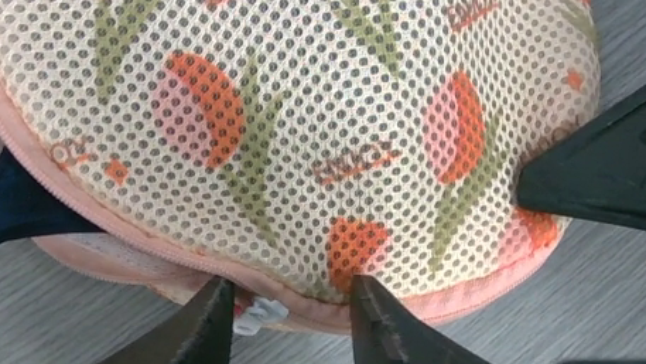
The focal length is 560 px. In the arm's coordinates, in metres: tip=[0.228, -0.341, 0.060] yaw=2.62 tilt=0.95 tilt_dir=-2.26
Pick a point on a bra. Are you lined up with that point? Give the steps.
Bra: pixel (12, 208)
Going straight down, the gripper lands at: (297, 283)
Error right in the picture ≈ -0.068 m
Error up in the picture ≈ 0.018 m
Picture right, in the arm's axes = (cos(yaw), sin(yaw)) = (cos(2.62), sin(2.62)) = (-0.867, 0.498)
Picture up, in the arm's axes = (-sin(yaw), cos(yaw)) = (-0.498, -0.867)
Move = error right · picture right + error up · picture up = -0.068 · (-0.867, 0.498) + 0.018 · (-0.498, -0.867) = (0.050, -0.049) m
Target = tip + move = (0.228, -0.341) + (0.050, -0.049) = (0.278, -0.390) m
Distance to move = √(0.050² + (-0.049)²) = 0.070 m
Lined up (within 0.02 m)? 0.070 ≥ 0.02, so no
